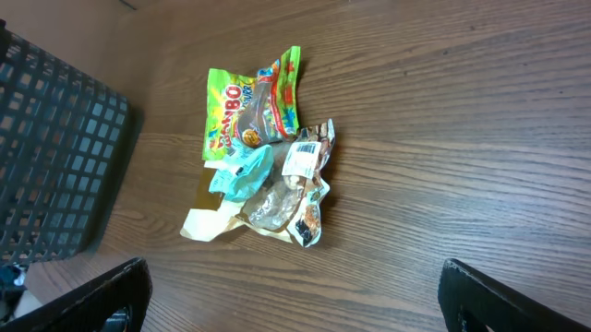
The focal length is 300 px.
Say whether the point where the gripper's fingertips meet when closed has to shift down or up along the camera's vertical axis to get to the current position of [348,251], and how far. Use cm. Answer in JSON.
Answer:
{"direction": "down", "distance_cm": 6.1}

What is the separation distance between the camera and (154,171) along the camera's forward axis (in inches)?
22.84

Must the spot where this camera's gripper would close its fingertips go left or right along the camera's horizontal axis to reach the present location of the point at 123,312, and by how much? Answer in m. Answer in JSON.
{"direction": "left", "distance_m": 0.046}

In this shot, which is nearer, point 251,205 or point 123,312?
point 123,312

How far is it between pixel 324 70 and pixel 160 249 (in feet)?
1.30

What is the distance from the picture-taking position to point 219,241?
0.44 metres

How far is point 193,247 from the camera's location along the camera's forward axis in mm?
464

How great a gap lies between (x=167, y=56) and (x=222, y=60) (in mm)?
205

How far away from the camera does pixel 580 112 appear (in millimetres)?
252

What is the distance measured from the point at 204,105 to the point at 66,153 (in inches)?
10.44

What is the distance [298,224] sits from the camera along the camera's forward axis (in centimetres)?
32.6

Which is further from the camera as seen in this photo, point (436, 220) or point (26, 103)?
point (26, 103)

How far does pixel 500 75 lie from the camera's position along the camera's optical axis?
0.29 m

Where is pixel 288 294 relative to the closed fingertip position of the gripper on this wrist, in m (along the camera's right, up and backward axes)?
(-0.005, -0.120, -0.259)

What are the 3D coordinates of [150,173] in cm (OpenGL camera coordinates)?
(-27.8, -1.9, -58.5)

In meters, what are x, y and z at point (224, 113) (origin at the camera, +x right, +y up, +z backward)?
(-0.103, 0.077, -0.454)

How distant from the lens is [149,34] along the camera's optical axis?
2.527 ft

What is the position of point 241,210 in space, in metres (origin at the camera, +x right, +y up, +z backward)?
(-0.065, -0.059, -0.379)

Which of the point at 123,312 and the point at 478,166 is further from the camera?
the point at 478,166

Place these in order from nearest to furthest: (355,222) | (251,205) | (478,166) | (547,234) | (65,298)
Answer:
1. (65,298)
2. (547,234)
3. (478,166)
4. (355,222)
5. (251,205)

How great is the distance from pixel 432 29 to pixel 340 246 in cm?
27.2

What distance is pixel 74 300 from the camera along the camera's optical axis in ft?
0.22

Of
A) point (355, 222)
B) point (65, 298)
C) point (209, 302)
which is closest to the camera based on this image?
point (65, 298)

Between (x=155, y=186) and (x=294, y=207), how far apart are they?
0.35 metres

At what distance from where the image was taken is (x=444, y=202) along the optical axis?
290 millimetres

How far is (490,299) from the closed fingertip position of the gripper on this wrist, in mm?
53

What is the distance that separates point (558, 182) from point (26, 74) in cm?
70.9
